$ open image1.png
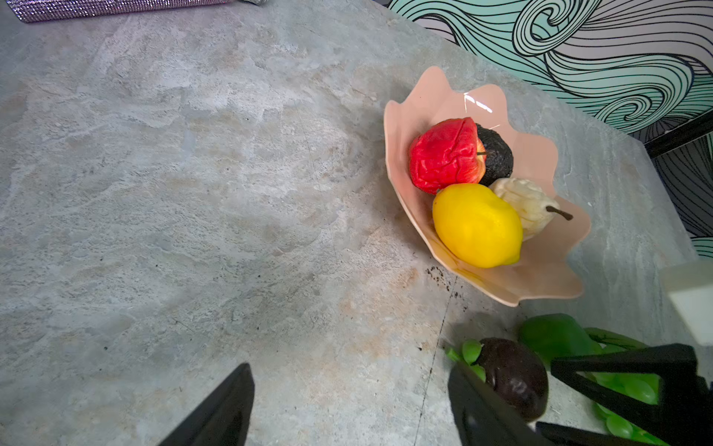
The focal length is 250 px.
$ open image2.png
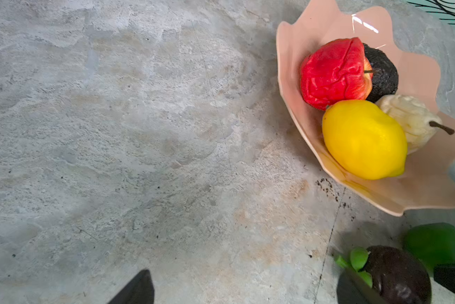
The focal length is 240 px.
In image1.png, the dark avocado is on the right.
